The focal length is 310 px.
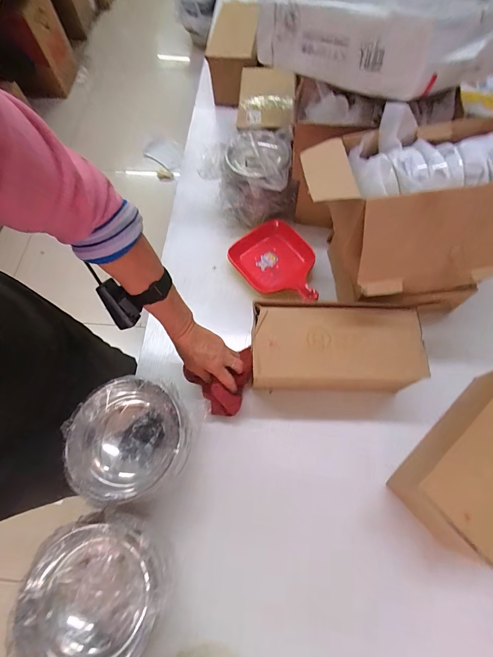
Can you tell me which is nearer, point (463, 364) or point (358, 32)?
point (358, 32)

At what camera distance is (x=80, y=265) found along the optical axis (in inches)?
55.22

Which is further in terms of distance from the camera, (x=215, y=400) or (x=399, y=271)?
(x=215, y=400)

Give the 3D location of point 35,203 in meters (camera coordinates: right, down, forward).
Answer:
(-0.166, -0.098, 0.247)

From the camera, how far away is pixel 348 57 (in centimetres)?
48.1

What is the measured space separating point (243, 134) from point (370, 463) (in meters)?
0.680

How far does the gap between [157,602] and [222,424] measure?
0.888 feet

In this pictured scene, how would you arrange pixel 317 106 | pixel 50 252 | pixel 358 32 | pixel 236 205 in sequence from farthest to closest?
pixel 50 252
pixel 236 205
pixel 317 106
pixel 358 32

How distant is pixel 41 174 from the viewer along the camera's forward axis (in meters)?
0.245

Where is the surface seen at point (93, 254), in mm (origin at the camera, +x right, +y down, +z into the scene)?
(-178, -86, 366)

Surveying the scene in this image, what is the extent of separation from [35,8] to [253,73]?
4.941 feet

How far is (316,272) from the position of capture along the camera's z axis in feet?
2.195

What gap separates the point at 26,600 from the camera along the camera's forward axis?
348mm

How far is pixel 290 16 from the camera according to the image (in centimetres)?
52.9

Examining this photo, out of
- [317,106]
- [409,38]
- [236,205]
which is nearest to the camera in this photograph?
[409,38]

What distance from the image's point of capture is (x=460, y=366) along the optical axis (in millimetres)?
586

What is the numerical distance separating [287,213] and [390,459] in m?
0.538

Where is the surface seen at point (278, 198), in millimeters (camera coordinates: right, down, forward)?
(67, -275, 661)

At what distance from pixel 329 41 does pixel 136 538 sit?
0.762 metres

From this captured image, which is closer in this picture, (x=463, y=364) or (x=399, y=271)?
(x=399, y=271)

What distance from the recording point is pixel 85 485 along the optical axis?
1.304 ft

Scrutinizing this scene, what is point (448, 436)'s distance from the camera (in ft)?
1.502

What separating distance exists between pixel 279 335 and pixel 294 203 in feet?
1.124
